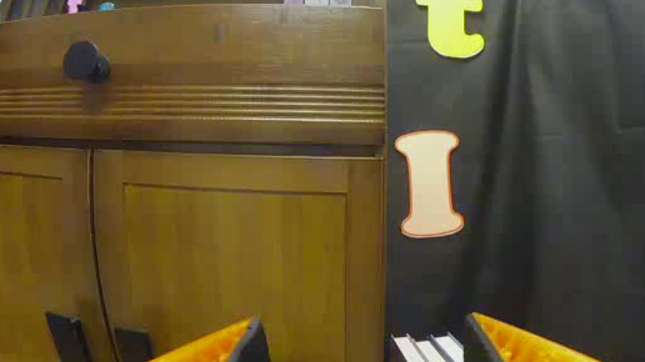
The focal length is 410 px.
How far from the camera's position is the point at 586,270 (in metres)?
0.652

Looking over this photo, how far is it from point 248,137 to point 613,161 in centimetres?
68.5

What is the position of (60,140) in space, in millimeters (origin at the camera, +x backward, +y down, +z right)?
(-338, -38, -265)

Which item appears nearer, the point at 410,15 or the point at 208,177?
the point at 208,177

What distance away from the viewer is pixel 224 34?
33.6 cm

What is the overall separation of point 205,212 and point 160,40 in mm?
186

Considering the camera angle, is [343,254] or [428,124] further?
[428,124]

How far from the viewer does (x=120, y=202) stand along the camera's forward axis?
339 millimetres

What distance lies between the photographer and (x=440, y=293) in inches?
38.98

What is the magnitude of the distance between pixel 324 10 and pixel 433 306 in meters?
0.906

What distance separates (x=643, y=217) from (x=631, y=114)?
22.8 cm

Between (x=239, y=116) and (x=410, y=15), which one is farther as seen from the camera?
(x=410, y=15)

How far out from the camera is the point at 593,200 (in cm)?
66.7

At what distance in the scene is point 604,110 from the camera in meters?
0.654

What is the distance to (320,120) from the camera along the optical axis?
33.7 cm

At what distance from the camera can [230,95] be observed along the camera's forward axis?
336mm

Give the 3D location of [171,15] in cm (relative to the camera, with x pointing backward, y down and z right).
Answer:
(-33.5, -17.5, -15.0)

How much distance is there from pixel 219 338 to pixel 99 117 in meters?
0.289

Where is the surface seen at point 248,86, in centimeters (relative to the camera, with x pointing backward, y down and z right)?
(-33.7, -9.2, -6.6)

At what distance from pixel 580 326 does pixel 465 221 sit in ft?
1.460

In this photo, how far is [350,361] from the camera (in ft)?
1.169
